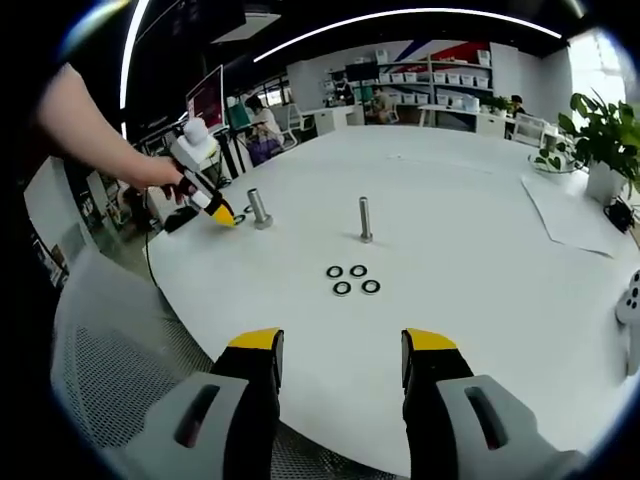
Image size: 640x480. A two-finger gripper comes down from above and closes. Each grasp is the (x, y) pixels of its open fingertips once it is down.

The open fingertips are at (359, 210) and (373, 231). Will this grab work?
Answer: Yes

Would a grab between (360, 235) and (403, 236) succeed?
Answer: No

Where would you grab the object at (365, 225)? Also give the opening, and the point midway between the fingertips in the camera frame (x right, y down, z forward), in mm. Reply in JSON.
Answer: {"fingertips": [[344, 225], [385, 215]], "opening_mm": 55, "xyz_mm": [39, -24, 264]}

